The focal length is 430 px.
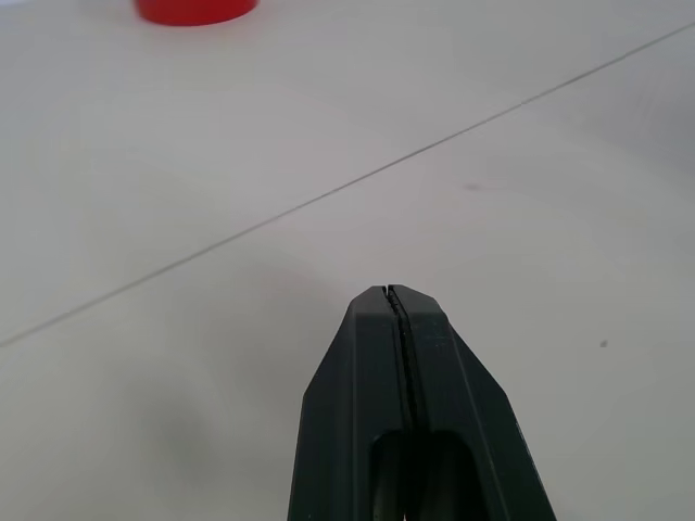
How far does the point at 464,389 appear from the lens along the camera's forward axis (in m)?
0.062

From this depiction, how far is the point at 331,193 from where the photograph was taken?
20.8 cm

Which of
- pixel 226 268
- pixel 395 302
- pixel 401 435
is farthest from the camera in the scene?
pixel 226 268

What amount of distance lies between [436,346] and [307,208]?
0.468 feet

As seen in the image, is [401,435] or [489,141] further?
[489,141]

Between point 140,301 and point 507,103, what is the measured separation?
0.769ft

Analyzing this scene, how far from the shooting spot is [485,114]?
0.837ft

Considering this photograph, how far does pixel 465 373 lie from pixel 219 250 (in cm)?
14.3

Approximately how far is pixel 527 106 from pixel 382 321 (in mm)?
239

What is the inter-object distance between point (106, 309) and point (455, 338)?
5.69 inches

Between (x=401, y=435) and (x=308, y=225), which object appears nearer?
(x=401, y=435)

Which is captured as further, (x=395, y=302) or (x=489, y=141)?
(x=489, y=141)

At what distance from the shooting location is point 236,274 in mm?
177

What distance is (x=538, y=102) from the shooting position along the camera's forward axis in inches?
10.44

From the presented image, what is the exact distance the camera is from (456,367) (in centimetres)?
6.5

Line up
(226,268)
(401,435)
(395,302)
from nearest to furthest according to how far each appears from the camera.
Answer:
1. (401,435)
2. (395,302)
3. (226,268)

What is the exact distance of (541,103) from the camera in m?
0.264

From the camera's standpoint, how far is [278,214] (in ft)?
0.652

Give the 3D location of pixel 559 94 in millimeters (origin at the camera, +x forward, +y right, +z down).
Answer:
(272, 136, -108)

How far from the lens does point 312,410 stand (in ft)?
0.213

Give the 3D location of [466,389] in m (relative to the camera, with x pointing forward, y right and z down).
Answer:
(0.063, 0.017, 0.019)

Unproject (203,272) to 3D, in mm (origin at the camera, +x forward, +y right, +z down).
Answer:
(178, -60, 4)
